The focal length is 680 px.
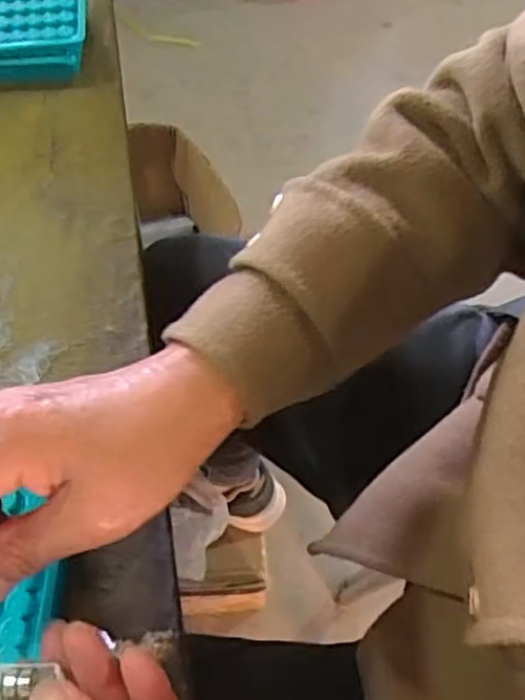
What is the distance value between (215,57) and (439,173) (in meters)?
1.389

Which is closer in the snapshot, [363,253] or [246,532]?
[363,253]

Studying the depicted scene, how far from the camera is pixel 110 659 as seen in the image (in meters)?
0.253

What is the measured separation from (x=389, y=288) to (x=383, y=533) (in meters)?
0.146

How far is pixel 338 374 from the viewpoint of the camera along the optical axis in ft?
1.030

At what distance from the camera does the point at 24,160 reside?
0.436 metres

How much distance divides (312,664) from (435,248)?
333 millimetres

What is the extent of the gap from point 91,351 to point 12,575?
149mm

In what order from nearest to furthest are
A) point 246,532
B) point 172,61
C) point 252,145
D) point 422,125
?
point 422,125, point 246,532, point 252,145, point 172,61

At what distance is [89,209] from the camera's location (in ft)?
1.371

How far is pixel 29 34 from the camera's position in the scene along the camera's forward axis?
0.458 m

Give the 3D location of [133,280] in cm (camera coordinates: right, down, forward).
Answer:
(-7.5, -4.1, 39.4)

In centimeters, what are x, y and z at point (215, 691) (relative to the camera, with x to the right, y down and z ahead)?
(-3.1, 22.1, 44.8)

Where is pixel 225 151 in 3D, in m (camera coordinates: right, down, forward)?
(-0.074, -0.395, 1.353)

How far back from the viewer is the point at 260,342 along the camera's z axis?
274 millimetres

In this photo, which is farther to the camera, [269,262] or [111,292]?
[111,292]

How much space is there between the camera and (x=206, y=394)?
0.265 metres

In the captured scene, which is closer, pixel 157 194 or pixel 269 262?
pixel 269 262

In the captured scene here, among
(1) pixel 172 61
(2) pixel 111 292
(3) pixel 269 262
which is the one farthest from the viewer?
(1) pixel 172 61

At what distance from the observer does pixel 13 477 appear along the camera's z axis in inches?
9.18

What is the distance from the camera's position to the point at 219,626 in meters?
0.960

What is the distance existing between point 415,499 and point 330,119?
46.95 inches

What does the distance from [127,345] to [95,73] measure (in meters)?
0.226
